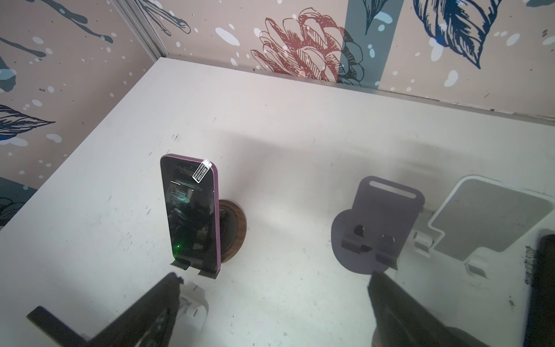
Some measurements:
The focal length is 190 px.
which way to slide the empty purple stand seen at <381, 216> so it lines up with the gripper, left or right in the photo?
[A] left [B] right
[A]
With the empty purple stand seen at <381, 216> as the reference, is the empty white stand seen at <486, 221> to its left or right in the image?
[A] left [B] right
[B]
